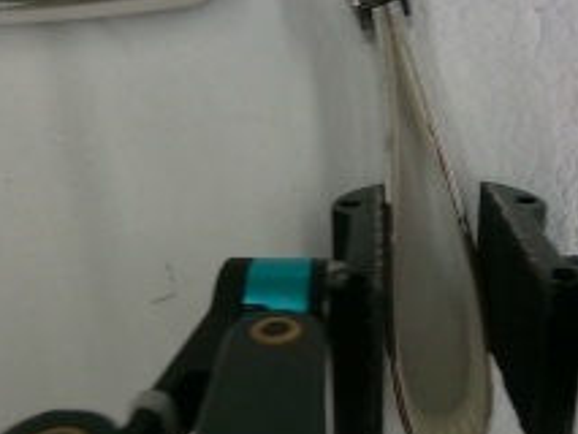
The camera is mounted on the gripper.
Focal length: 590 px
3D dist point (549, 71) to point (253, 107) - 6 centimeters
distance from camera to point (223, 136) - 12 centimeters
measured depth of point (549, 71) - 10 centimeters
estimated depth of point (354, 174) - 11 centimeters
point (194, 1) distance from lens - 11 centimeters
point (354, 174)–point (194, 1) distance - 4 centimeters
